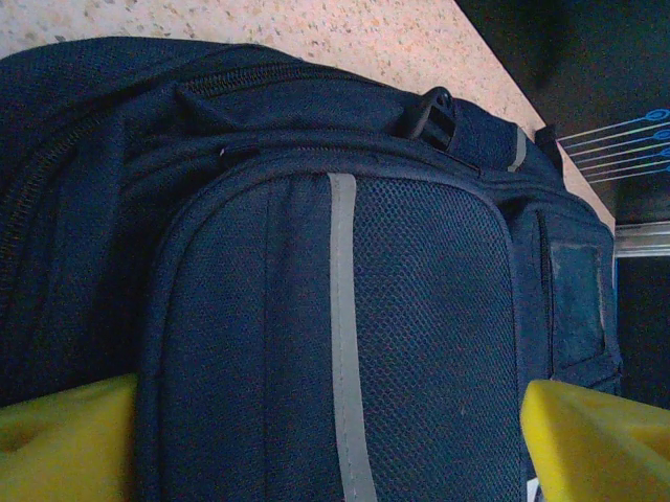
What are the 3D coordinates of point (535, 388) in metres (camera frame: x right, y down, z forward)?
(0.044, 0.030, 0.088)

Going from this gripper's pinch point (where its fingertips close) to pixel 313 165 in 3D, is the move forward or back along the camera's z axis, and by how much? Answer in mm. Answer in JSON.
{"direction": "forward", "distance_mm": 22}

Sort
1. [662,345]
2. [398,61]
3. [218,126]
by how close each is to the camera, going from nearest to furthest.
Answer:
1. [218,126]
2. [398,61]
3. [662,345]

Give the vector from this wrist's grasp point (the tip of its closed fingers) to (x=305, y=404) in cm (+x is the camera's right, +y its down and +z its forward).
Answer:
(-0.9, 0.6, 1.3)

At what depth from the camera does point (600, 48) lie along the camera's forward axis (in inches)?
12.30

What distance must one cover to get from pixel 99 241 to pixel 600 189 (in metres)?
0.585

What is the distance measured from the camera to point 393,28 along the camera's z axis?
0.238m

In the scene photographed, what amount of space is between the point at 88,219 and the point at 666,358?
2.288 feet

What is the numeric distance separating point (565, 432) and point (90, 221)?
0.109 meters

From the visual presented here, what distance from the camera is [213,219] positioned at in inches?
3.88

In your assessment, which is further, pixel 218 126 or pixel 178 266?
pixel 218 126

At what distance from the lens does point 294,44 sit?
185 millimetres

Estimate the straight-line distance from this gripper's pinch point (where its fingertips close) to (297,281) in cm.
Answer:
3.3

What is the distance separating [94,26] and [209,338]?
0.109 metres

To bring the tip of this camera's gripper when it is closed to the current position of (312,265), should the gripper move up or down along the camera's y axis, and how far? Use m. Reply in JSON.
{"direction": "up", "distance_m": 0.030}

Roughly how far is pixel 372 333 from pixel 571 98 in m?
0.365

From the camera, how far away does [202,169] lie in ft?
0.367

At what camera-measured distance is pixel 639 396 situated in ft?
1.820

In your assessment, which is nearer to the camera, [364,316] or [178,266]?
[178,266]

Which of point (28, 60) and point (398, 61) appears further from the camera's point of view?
point (398, 61)

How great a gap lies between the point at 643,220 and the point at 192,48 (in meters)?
0.662

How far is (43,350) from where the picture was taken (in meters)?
0.088

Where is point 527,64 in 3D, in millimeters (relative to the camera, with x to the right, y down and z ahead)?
(162, -157, 340)

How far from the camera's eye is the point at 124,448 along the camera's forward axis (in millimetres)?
81

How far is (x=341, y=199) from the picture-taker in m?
0.119

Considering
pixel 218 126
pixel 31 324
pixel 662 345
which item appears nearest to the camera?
pixel 31 324

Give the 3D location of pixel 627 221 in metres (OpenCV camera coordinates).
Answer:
(0.426, -0.043, 0.586)
